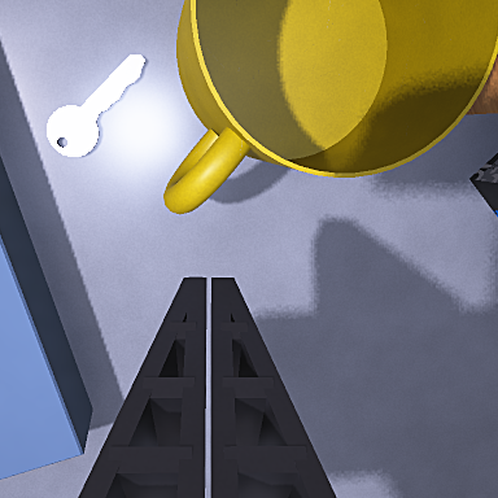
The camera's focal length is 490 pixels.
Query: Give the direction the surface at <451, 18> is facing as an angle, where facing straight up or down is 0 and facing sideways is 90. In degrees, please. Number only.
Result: 90
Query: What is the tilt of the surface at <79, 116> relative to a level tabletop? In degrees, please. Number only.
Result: 2
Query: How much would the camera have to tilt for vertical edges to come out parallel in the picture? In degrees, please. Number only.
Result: 72
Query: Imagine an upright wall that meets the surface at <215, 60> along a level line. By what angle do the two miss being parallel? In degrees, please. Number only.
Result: 90
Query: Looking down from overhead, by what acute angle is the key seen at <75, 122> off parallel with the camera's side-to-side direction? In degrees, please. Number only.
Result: 53
